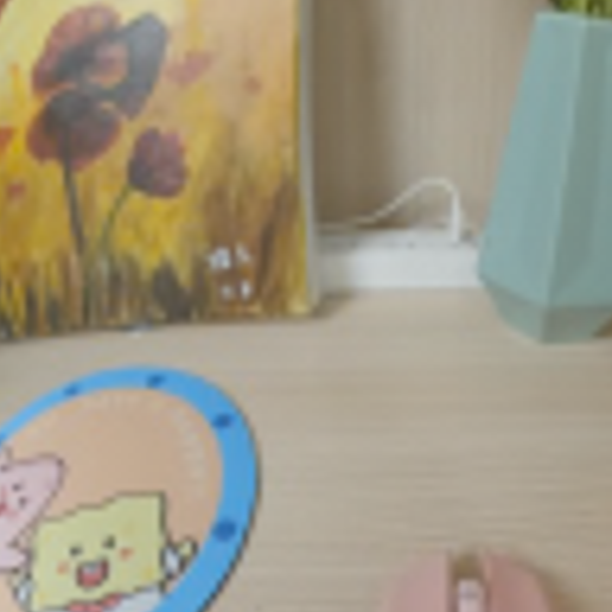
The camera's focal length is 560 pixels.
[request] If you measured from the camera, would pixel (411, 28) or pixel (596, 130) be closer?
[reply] pixel (596, 130)
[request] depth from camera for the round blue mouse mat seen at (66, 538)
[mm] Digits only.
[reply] 246
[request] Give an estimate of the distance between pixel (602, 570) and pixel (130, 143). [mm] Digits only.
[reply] 362
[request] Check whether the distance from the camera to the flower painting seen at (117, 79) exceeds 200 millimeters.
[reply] Yes.
